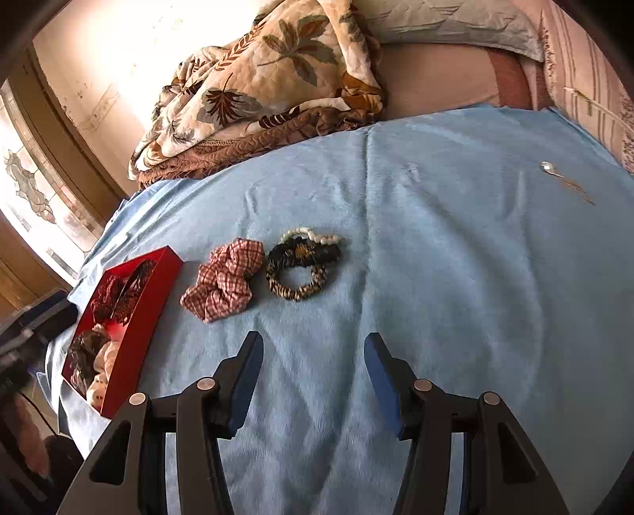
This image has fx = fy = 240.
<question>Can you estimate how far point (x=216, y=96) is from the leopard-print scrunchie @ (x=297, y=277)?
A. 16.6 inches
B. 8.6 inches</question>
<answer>A.</answer>
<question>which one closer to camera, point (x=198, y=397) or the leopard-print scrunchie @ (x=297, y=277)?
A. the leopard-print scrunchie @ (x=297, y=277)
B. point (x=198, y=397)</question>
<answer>B.</answer>
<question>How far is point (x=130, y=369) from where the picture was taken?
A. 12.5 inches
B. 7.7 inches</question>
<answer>B.</answer>
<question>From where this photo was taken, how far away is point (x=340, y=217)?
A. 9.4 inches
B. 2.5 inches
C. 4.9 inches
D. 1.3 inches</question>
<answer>A.</answer>
